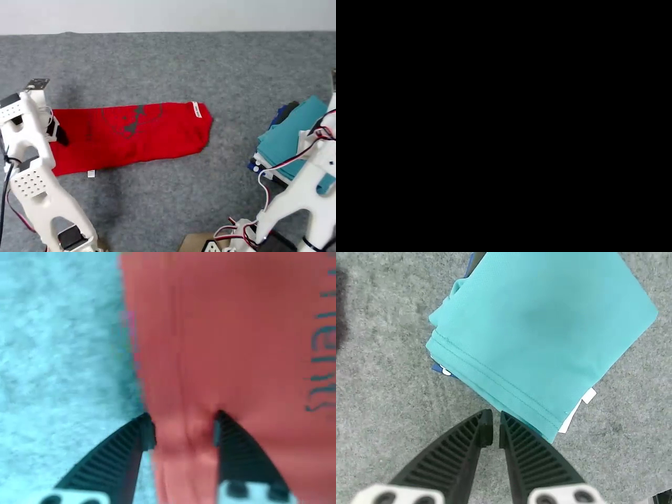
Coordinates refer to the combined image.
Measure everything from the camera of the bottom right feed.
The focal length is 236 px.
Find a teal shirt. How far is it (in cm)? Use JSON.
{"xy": [545, 336], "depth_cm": 19.8}
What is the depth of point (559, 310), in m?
0.196
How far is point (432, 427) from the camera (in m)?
0.270
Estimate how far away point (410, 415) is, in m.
0.266
